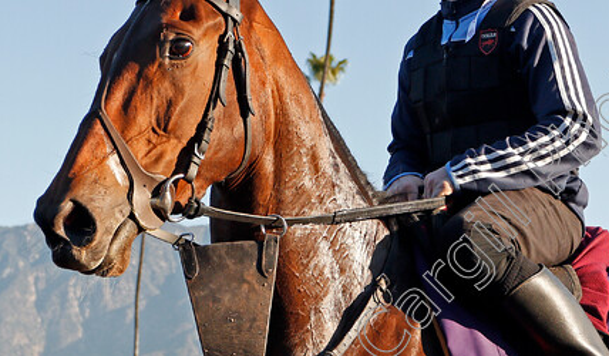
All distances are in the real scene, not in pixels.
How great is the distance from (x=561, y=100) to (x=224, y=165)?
4.49ft

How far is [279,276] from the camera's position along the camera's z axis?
13.8ft

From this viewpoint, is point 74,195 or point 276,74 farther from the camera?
point 276,74

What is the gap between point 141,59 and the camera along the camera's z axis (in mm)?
3952

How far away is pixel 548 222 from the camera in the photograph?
4499 mm

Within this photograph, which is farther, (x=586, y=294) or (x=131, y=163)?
(x=586, y=294)

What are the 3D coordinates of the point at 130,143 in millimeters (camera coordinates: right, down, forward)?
(-575, -115, 3835)

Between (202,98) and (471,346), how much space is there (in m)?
1.33

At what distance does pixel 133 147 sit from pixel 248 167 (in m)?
0.53

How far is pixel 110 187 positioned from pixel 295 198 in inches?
32.6

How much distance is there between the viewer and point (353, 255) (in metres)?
4.38

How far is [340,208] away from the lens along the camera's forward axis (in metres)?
4.40

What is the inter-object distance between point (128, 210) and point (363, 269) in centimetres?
104

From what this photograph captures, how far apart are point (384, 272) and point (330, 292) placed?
0.86 feet

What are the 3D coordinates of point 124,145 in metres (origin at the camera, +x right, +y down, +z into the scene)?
(-0.58, -0.10, 3.77)

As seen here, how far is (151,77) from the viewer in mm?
3915

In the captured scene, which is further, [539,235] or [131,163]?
[539,235]

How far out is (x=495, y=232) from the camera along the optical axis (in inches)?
167

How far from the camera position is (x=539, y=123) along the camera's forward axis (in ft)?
14.7

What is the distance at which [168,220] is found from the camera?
391 centimetres

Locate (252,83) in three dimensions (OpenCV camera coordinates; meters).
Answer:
(-0.19, -0.34, 4.18)
